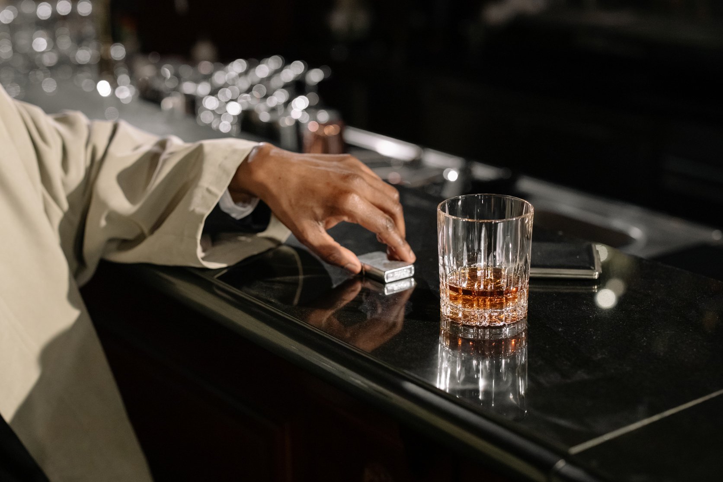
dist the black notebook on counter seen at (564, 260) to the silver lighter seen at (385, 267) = 0.140 m
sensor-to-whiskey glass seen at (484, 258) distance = 0.854 m
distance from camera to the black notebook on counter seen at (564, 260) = 0.930 m
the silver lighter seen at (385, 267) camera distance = 0.924 m
